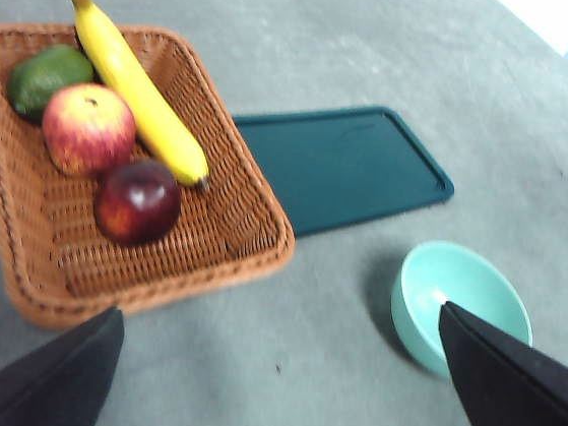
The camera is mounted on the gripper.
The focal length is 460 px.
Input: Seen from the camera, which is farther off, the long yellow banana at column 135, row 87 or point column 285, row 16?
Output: point column 285, row 16
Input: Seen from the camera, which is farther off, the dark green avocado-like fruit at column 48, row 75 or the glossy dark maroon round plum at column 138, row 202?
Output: dark green avocado-like fruit
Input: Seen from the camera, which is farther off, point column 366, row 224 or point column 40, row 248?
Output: point column 366, row 224
